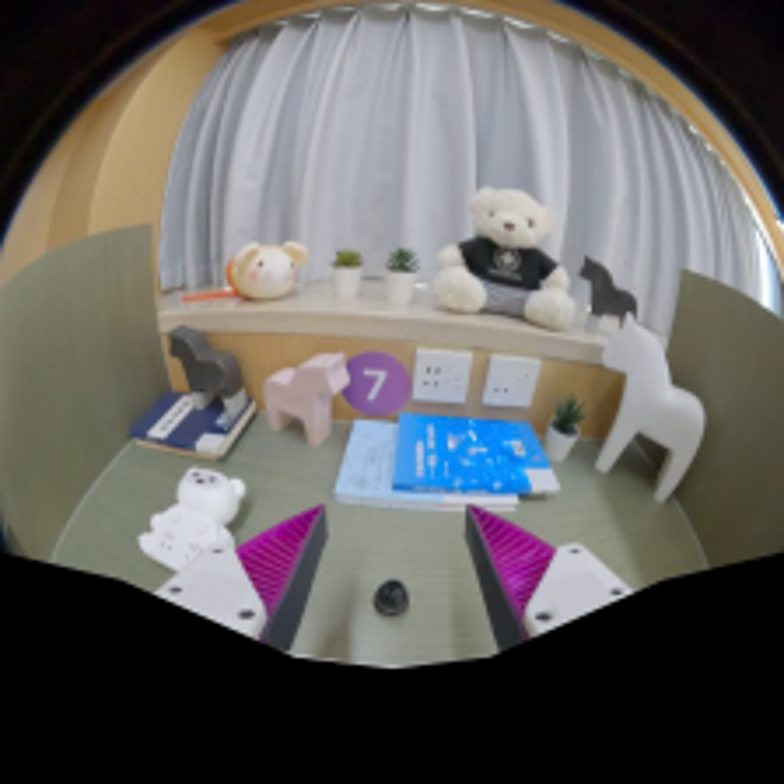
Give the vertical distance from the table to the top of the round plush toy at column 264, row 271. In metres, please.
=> Approx. 0.292 meters
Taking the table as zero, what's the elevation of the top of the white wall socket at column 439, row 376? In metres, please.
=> Approx. 0.143 meters
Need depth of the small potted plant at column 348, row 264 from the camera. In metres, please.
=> Approx. 0.548 meters
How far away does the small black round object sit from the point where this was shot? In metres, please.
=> Approx. 0.223 meters
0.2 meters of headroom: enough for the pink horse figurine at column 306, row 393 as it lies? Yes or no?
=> Yes
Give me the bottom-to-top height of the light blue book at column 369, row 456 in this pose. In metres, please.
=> Approx. 0.016 meters
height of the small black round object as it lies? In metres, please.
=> Approx. 0.055 meters
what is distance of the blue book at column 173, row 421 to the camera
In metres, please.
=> Approx. 0.441 meters
